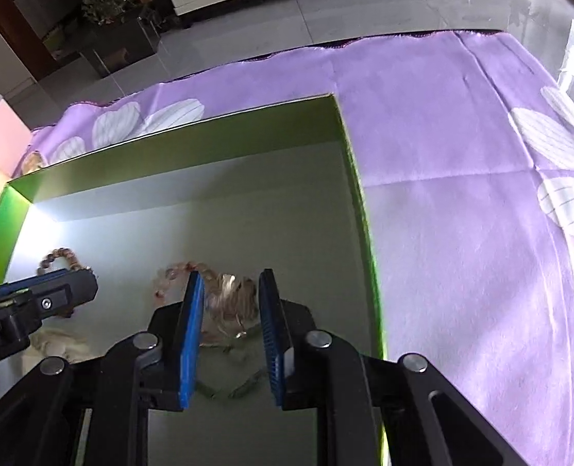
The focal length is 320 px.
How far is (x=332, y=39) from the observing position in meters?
1.073

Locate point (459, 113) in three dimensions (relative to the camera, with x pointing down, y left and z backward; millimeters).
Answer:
(-94, -150, -226)

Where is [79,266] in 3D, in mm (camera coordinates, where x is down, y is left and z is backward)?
(32, 167, -219)

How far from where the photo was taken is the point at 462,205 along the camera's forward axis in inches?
7.49

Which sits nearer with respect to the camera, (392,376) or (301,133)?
(392,376)

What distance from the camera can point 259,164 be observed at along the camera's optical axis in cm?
19.9

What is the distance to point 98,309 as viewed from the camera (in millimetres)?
202

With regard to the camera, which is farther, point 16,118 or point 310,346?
point 16,118

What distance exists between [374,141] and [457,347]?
157mm

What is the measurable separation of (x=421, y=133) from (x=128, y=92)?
55.11 inches

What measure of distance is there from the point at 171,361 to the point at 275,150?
0.144 metres

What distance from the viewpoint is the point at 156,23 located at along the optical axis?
4.372 ft

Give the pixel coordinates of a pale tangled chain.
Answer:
(233, 303)

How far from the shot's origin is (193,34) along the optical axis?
52.73 inches

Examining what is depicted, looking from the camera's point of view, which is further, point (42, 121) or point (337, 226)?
point (42, 121)

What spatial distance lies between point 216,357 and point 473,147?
0.231m

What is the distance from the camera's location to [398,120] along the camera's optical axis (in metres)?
0.234

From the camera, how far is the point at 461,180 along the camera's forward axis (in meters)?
0.198
